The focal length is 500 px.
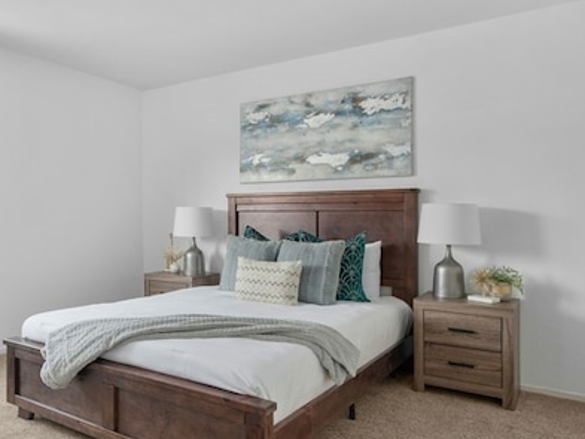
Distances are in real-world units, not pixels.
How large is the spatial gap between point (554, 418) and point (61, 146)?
4.19 m

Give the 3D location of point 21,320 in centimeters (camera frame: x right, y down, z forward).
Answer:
(-228, 85, 397)

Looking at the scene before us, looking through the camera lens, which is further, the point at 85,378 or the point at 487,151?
the point at 487,151

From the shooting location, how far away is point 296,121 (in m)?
4.35

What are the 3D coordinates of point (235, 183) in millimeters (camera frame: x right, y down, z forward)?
(-538, -333, 4664)

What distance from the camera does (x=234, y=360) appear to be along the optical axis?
2046 mm

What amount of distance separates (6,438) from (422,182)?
3.16m

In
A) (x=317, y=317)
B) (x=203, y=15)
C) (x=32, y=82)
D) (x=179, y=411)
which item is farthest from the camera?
(x=32, y=82)

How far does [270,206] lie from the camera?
4.36 meters

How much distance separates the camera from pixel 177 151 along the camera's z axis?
5.02m

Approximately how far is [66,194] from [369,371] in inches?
121

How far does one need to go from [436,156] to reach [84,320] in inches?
106

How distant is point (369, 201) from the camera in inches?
156

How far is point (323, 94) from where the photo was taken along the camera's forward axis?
424 centimetres

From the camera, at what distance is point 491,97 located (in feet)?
12.1

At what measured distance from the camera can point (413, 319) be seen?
3718 mm

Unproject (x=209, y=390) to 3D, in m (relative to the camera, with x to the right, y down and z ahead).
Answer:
(-0.34, 0.69, 1.99)

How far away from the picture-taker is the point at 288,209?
4.27 meters

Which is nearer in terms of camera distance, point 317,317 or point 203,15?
point 317,317

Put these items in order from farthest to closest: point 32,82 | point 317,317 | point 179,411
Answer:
1. point 32,82
2. point 317,317
3. point 179,411

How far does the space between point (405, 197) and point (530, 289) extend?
1.01 metres

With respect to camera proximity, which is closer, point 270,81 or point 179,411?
point 179,411

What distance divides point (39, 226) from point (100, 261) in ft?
2.49
